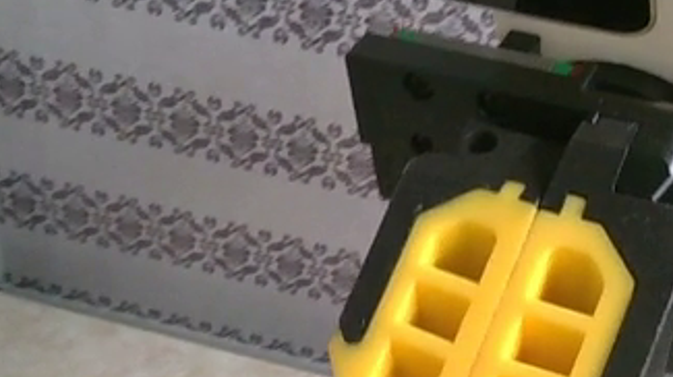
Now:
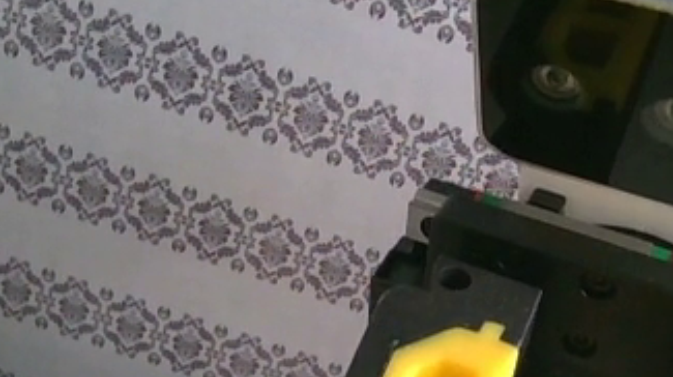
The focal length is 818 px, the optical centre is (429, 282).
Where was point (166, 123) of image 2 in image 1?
[244, 49]
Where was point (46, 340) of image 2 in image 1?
[162, 271]
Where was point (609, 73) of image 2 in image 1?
moved
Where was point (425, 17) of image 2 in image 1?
out of view
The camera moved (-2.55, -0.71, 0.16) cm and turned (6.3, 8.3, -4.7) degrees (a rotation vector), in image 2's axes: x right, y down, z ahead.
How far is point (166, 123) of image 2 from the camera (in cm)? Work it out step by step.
In image 1: (244, 49)
Lens distortion: small
Corrected for the turn = (244, 49) rotated by (-6.3, -8.3, 4.7) degrees = (138, 117)
Disparity in x = 138 - 166 = -28 px
Pixels from centre = 138 - 429 = -291 px
Depth = (focal length × move right - pixels from centre × move ahead) / disparity = (818 × (-2.55) - (-291) × 0.16) / (-28) = (-2085.9 - (-46.56)) / (-28) = -2039.34 / (-28) = 72.8 cm
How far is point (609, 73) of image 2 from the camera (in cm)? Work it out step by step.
In image 1: it moved, so can't triangulate
Depth by eye ≈ 12.0 cm
